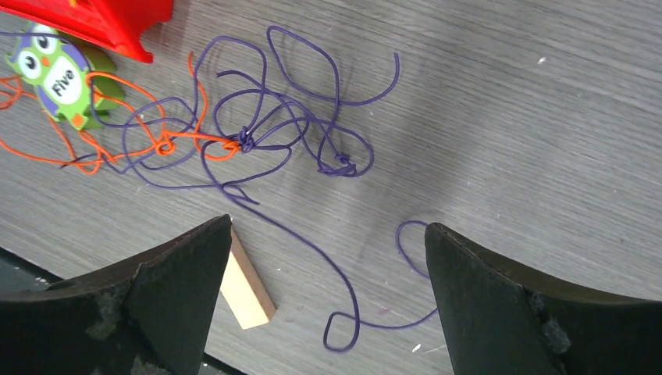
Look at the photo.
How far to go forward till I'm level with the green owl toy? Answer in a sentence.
The green owl toy is 119 mm ahead.
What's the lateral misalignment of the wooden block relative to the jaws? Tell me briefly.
Roughly 58 mm to the left for the wooden block.
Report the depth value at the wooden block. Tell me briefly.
Close to 239 mm.
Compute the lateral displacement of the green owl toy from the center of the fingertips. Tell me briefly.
Probably 180 mm to the left.
